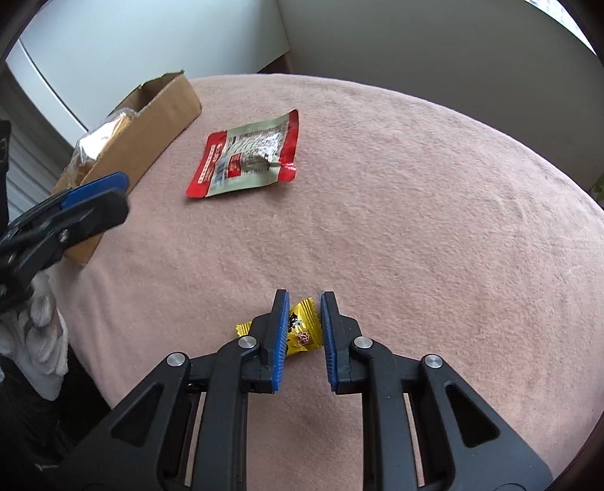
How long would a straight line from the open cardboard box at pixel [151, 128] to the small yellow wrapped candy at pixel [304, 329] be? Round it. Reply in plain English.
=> Measured in 3D, the distance from the open cardboard box at pixel [151, 128] to the small yellow wrapped candy at pixel [304, 329] is 25 cm.
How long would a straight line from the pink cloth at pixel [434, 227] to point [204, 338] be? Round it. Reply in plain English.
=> Measured in 3D, the distance from the pink cloth at pixel [434, 227] to point [204, 338] is 16 cm.
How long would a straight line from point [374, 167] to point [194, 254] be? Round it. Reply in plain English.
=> Measured in 3D, the distance from point [374, 167] to point [194, 254] is 15 cm.
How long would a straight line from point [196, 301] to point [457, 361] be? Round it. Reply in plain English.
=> Measured in 3D, the distance from point [196, 301] to point [457, 361] is 17 cm.
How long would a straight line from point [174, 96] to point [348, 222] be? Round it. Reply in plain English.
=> Measured in 3D, the distance from point [174, 96] to point [348, 222] is 24 cm.
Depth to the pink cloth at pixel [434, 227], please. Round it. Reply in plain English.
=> Along the camera's viewing axis, the pink cloth at pixel [434, 227] is 13 cm out.
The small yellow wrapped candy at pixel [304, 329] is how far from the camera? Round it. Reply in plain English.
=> The z-distance from the camera to the small yellow wrapped candy at pixel [304, 329] is 11 cm.
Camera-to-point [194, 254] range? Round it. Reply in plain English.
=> From the lens, point [194, 254] is about 16 cm away.
